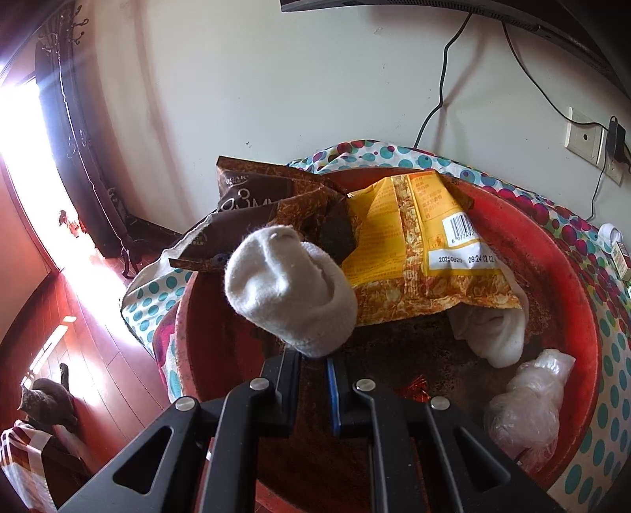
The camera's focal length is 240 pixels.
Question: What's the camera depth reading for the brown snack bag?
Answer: About 5.7 inches

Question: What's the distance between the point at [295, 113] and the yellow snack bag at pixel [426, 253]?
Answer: About 19.7 inches

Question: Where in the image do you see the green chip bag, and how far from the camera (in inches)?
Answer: Not found

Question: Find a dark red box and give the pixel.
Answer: Dark red box not visible

